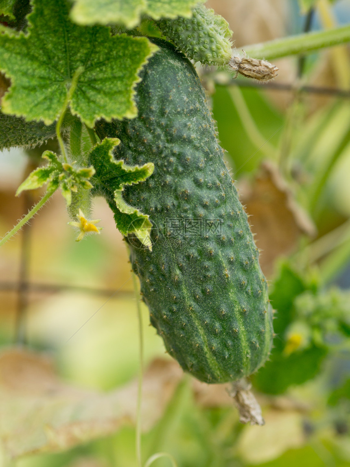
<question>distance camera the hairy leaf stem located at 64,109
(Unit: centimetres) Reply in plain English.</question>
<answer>The camera's distance to the hairy leaf stem located at 64,109 comes out to 20.1cm.</answer>
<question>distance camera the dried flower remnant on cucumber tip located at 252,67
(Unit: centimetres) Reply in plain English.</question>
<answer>The camera's distance to the dried flower remnant on cucumber tip located at 252,67 comes out to 21.6cm.</answer>
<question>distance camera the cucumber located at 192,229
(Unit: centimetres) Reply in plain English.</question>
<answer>The camera's distance to the cucumber located at 192,229 comes out to 21.6cm.</answer>
